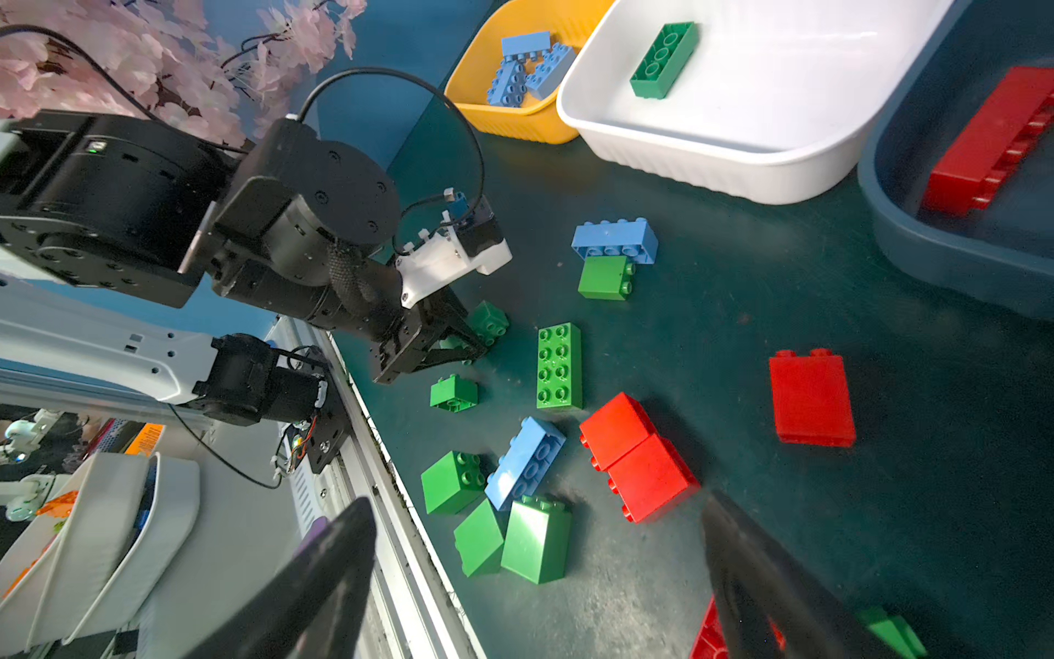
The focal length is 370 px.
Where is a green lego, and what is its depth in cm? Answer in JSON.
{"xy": [671, 49], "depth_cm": 35.0}
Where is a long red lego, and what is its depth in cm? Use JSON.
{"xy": [616, 429], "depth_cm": 23.8}
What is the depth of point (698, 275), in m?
0.277
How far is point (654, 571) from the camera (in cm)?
22.4
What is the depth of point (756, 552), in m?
0.072
